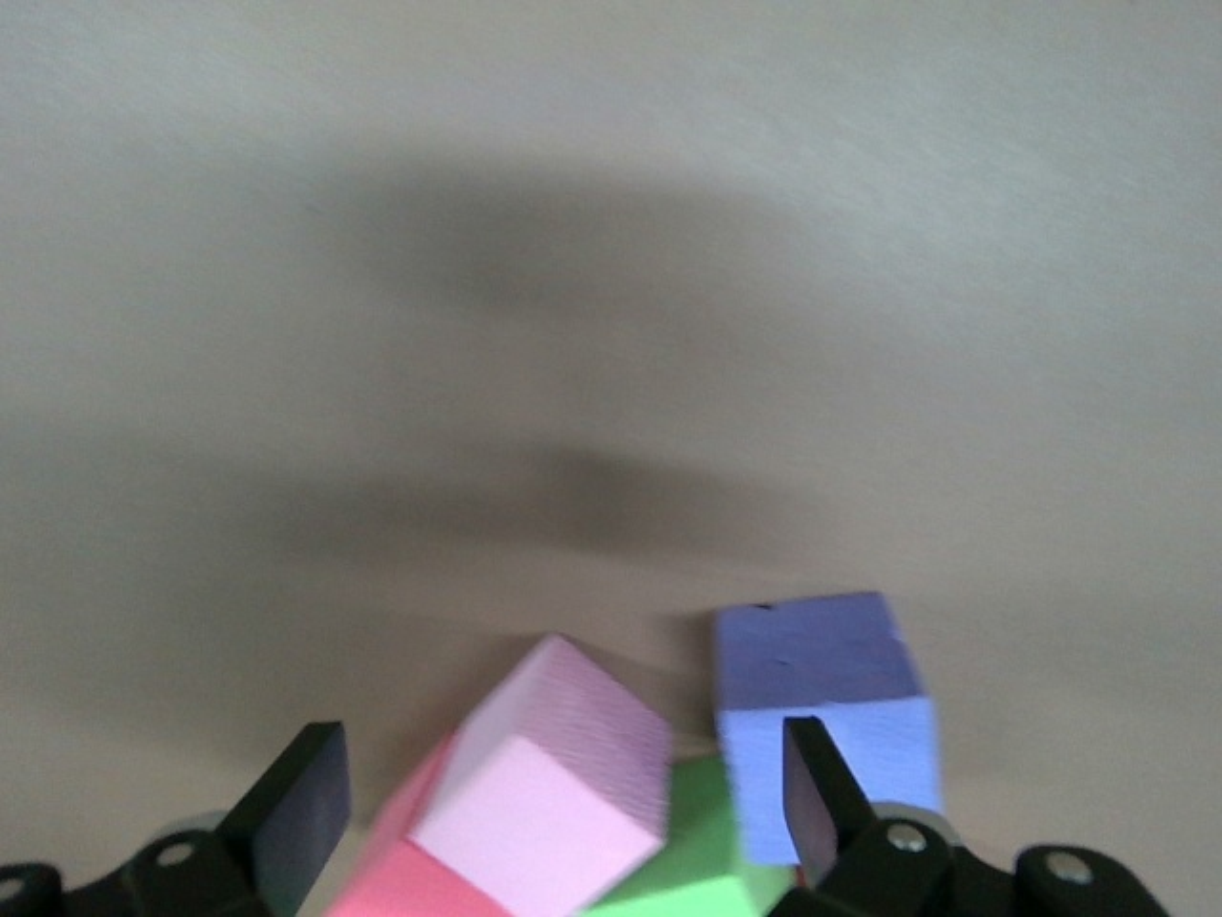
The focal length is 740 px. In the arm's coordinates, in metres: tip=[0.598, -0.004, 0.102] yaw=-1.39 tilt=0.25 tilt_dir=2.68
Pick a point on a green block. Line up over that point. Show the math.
Green block: pixel (701, 877)
Spot straight below the gripper: (625, 539)
Error right in the image: about 0.030 m
Error up in the image: about -0.101 m
Image right, in the arm's axes = (cos(yaw), sin(yaw)) = (cos(-1.39), sin(-1.39)) = (0.180, -0.984)
Image up, in the arm's axes = (-sin(yaw), cos(yaw)) = (0.984, 0.180)
Move = error right * image right + error up * image up = 0.030 * (0.180, -0.984) + (-0.101) * (0.984, 0.180) = (-0.094, -0.048) m
Goal = tip + move = (0.598, -0.004) + (-0.094, -0.048) = (0.504, -0.052) m
Distance to move = sqrt((-0.094)^2 + (-0.048)^2) = 0.106 m
Lined up before the move (within 0.02 m)? 0.106 >= 0.02, so no
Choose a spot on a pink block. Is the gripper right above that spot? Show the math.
Pink block: pixel (548, 803)
Spot straight below the gripper: (625, 539)
Error right in the image: about -0.019 m
Error up in the image: about -0.070 m
Image right, in the arm's axes = (cos(yaw), sin(yaw)) = (cos(-1.39), sin(-1.39)) = (0.180, -0.984)
Image up, in the arm's axes = (-sin(yaw), cos(yaw)) = (0.984, 0.180)
Move = error right * image right + error up * image up = -0.019 * (0.180, -0.984) + (-0.070) * (0.984, 0.180) = (-0.072, 0.006) m
Goal = tip + move = (0.598, -0.004) + (-0.072, 0.006) = (0.526, 0.002) m
Distance to move = sqrt((-0.072)^2 + 0.006^2) = 0.072 m
Lined up (within 0.02 m)? 0.072 >= 0.02, so no
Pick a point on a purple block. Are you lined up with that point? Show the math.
Purple block: pixel (829, 660)
Spot straight below the gripper: (625, 539)
Error right in the image: about 0.068 m
Error up in the image: about -0.025 m
Image right, in the arm's axes = (cos(yaw), sin(yaw)) = (cos(-1.39), sin(-1.39)) = (0.180, -0.984)
Image up, in the arm's axes = (-sin(yaw), cos(yaw)) = (0.984, 0.180)
Move = error right * image right + error up * image up = 0.068 * (0.180, -0.984) + (-0.025) * (0.984, 0.180) = (-0.012, -0.071) m
Goal = tip + move = (0.598, -0.004) + (-0.012, -0.071) = (0.586, -0.075) m
Distance to move = sqrt((-0.012)^2 + (-0.071)^2) = 0.072 m
Lined up (within 0.02 m)? 0.072 >= 0.02, so no
